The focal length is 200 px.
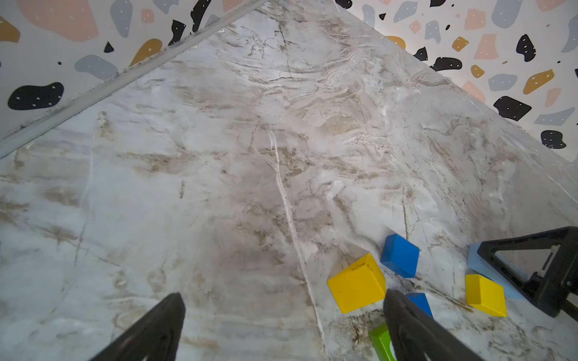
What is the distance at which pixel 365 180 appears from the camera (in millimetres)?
251

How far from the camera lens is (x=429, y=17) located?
0.380 metres

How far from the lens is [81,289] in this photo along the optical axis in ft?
0.496

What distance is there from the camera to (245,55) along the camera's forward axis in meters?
0.287

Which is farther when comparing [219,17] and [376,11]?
[376,11]

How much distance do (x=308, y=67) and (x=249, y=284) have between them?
0.291 meters

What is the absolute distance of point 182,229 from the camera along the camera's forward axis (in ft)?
0.598

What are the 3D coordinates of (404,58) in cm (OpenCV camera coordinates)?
(22.7, -23.5, 38.9)

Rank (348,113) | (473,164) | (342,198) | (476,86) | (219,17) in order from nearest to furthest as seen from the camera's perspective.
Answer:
(342,198) < (348,113) < (473,164) < (219,17) < (476,86)

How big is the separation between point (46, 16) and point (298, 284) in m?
0.347

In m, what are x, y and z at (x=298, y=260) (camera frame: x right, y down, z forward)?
(0.012, 0.063, 0.195)

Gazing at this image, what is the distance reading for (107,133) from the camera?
201mm

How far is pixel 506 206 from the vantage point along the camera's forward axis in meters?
0.293

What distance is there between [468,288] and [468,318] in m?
0.028

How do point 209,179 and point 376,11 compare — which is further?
point 376,11

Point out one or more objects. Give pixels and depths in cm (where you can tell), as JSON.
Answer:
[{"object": "green wooden block", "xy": [380, 342], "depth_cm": 17.2}, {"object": "blue wooden cube", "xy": [420, 303]}, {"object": "larger yellow wooden block", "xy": [355, 285], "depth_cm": 18.1}]

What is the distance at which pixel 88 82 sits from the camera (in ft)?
0.850

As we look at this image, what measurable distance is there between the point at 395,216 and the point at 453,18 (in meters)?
0.381
